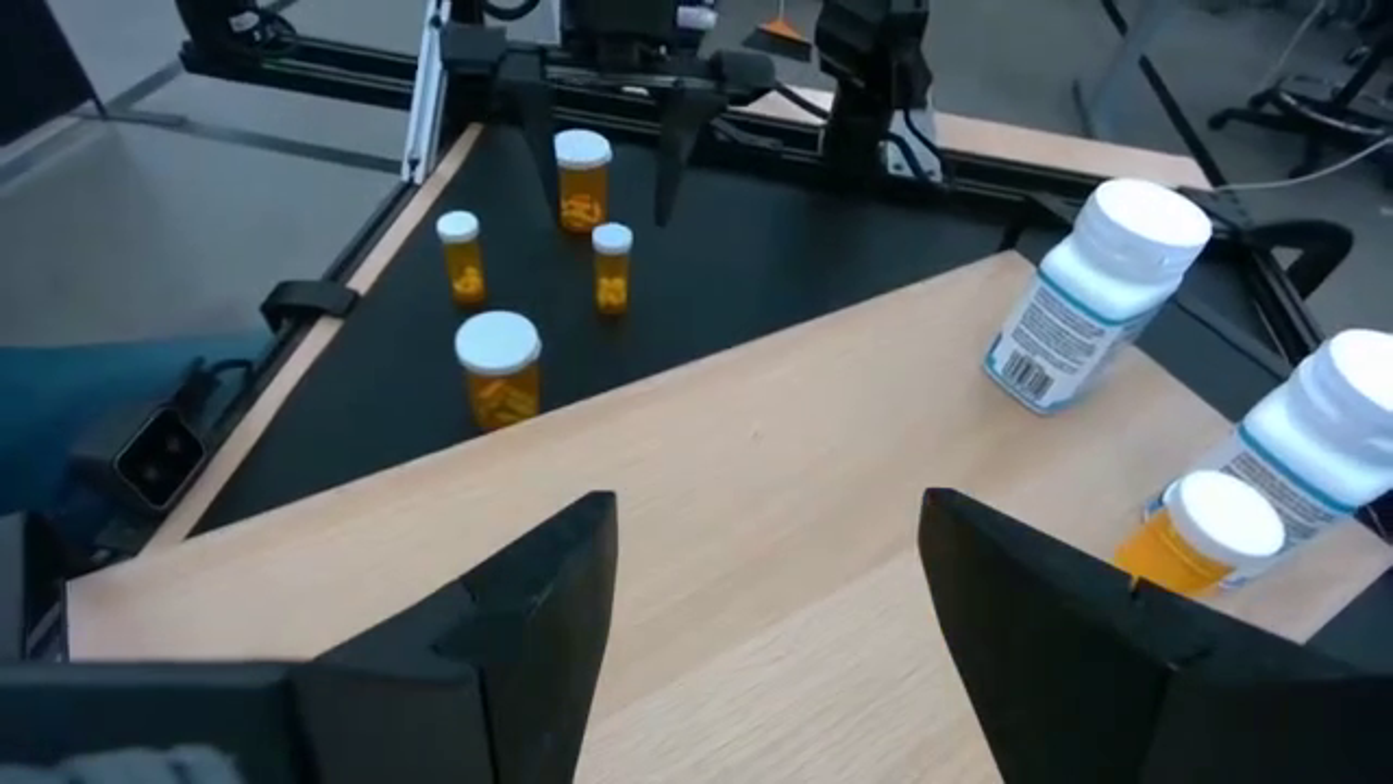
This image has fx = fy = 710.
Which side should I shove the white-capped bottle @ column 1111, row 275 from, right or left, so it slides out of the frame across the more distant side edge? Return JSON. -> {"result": "right"}
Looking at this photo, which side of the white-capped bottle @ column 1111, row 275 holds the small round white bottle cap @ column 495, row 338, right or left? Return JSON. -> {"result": "left"}
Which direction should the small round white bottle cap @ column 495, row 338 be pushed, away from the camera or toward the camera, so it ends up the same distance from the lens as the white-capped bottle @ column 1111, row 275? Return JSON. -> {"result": "toward the camera"}
